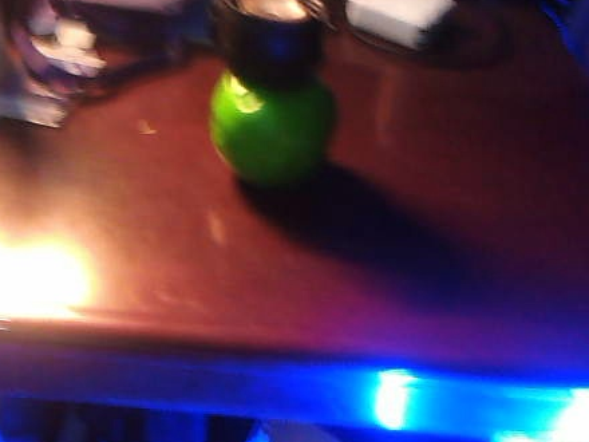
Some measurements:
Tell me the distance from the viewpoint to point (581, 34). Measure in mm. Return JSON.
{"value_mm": 756}

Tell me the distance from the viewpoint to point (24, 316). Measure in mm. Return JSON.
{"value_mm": 310}

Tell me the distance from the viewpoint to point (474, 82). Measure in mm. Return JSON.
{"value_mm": 547}

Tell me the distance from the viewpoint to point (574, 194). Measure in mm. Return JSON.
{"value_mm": 437}

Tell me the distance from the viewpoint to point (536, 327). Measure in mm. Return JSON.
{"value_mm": 342}

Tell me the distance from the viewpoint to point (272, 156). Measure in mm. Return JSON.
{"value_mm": 370}

